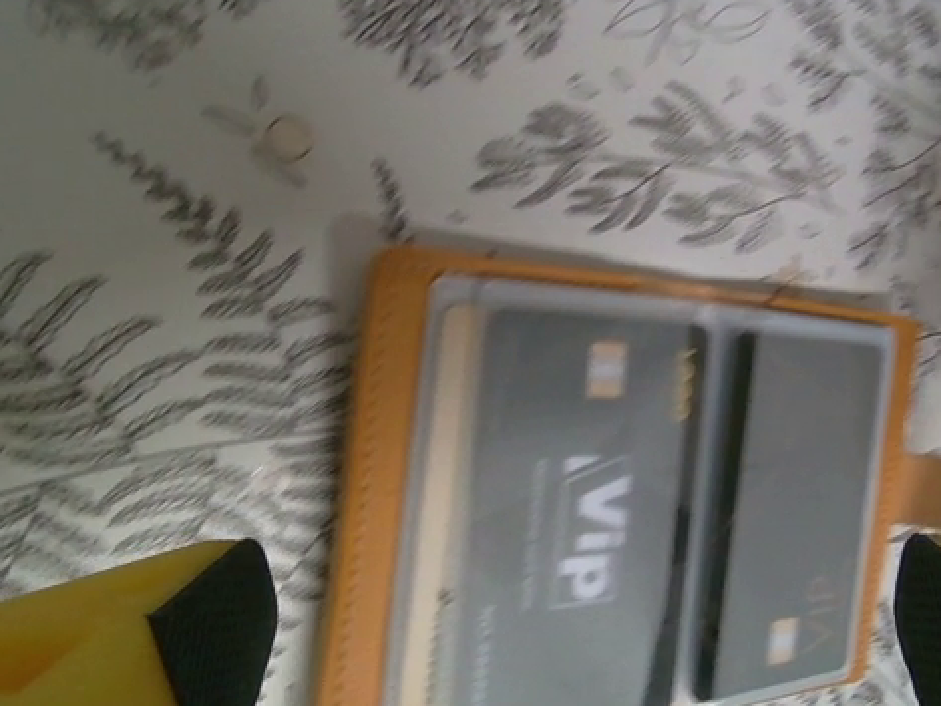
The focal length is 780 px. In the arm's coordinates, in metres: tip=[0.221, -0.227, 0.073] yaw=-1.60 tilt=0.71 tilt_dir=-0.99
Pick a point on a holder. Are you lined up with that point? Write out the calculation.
Holder: pixel (353, 488)
Spot straight below the gripper: (411, 471)
Gap right in the picture ≈ -0.010 m
Gap up in the picture ≈ -0.002 m
Picture right, in the arm's axes = (cos(yaw), sin(yaw)) = (cos(-1.60), sin(-1.60)) = (-0.029, -1.000)
Picture up, in the arm's axes = (-sin(yaw), cos(yaw)) = (1.000, -0.029)
Move = gap right · picture right + gap up · picture up = -0.010 · (-0.029, -1.000) + (-0.002) · (1.000, -0.029) = (-0.002, 0.010) m
Target = tip + move = (0.221, -0.227) + (-0.002, 0.010) = (0.219, -0.217) m
Length of the move = √((-0.002)² + 0.010²) = 0.010 m
Lined up (within 0.02 m)? 0.010 < 0.02, so yes
